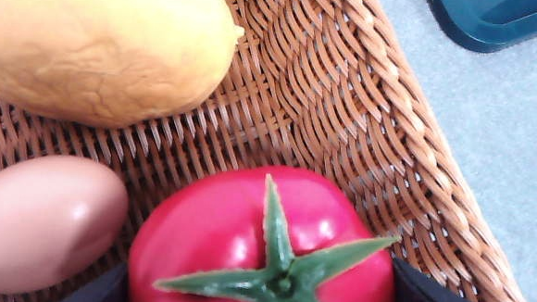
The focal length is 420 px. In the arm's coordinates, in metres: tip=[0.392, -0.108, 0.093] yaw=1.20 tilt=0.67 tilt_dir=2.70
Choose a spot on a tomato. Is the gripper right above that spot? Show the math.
Tomato: at (260, 287)
Spot straight below the gripper: (265, 272)
Offset right in the picture ≈ -0.003 m
Offset up in the picture ≈ -0.006 m
Picture right, in the arm's axes = (cos(yaw), sin(yaw)) = (cos(1.20), sin(1.20)) = (0.362, 0.932)
Picture up, in the arm's axes = (-sin(yaw), cos(yaw)) = (-0.932, 0.362)
Move = offset right × picture right + offset up × picture up = -0.003 × (0.362, 0.932) + (-0.006) × (-0.932, 0.362) = (0.005, -0.005) m
New position = tip + move = (0.392, -0.108) + (0.005, -0.005) = (0.397, -0.113) m
Distance to move = √(0.005² + (-0.005)²) = 0.007 m
Lined up (within 0.02 m)? 0.007 < 0.02, so yes
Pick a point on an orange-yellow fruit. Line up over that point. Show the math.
Orange-yellow fruit: at (98, 32)
Spot straight below the gripper: (265, 272)
Offset right in the picture ≈ -0.052 m
Offset up in the picture ≈ 0.073 m
Picture right, in the arm's axes = (cos(yaw), sin(yaw)) = (cos(1.20), sin(1.20)) = (0.362, 0.932)
Picture up, in the arm's axes = (-sin(yaw), cos(yaw)) = (-0.932, 0.362)
Move = offset right × picture right + offset up × picture up = -0.052 × (0.362, 0.932) + 0.073 × (-0.932, 0.362) = (-0.087, -0.022) m
New position = tip + move = (0.392, -0.108) + (-0.087, -0.022) = (0.305, -0.130) m
Distance to move = √((-0.087)² + (-0.022)²) = 0.090 m
Lined up before moving (within 0.02 m)? 0.090 ≥ 0.02, so no
